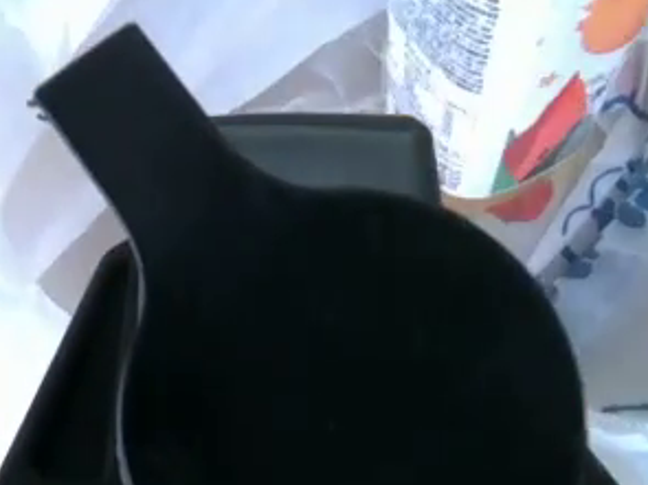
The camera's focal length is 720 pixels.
[INFO] the spot at pixel <31, 156> or the spot at pixel <624, 150> nearer camera: the spot at pixel <31, 156>
[INFO] sensor-to-spot at pixel <56, 47> distance: 23 centimetres
[INFO] Distance (the spot at pixel <629, 209>, the spot at pixel <56, 47>): 20 centimetres
[INFO] measured depth of the spot at pixel <598, 312>: 24 centimetres
[INFO] the spot at pixel <330, 36> distance from lens: 28 centimetres
